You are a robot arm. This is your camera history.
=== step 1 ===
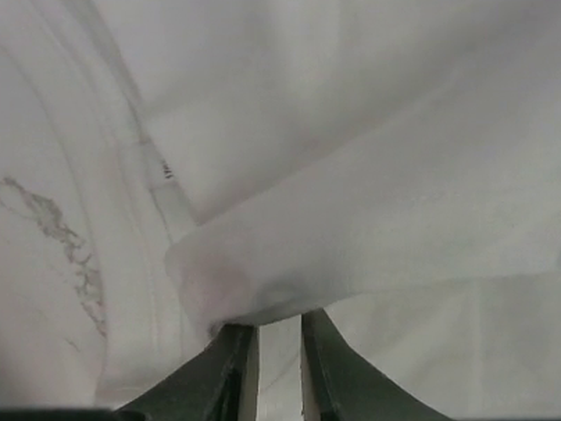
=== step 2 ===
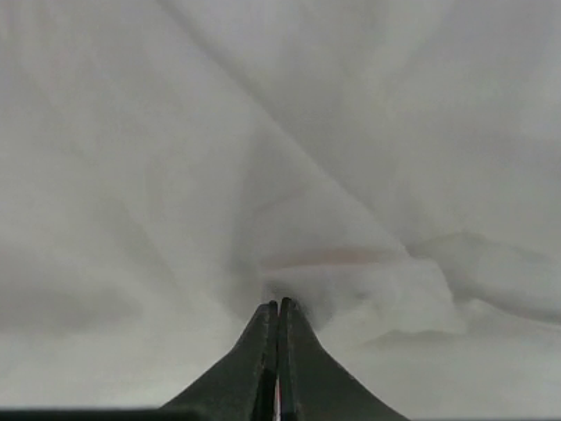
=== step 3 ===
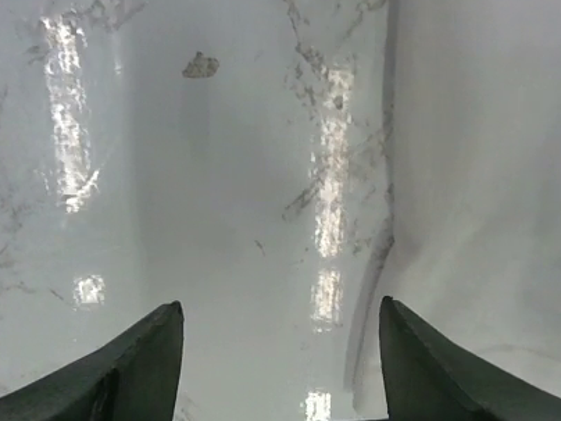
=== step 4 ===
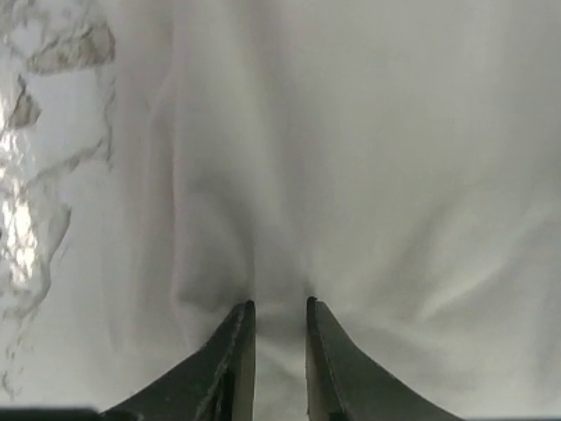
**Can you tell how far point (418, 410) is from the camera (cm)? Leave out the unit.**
7.6

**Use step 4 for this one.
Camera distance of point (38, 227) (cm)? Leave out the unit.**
13.8

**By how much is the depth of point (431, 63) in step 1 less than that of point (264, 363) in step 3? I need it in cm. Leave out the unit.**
5.4

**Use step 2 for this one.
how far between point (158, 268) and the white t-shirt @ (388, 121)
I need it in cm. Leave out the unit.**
8.6

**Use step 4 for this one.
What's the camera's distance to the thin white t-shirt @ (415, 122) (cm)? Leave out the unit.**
15.2

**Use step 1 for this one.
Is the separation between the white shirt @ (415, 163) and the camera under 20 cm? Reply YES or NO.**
YES

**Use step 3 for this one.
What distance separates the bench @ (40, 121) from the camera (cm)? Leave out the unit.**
16.7

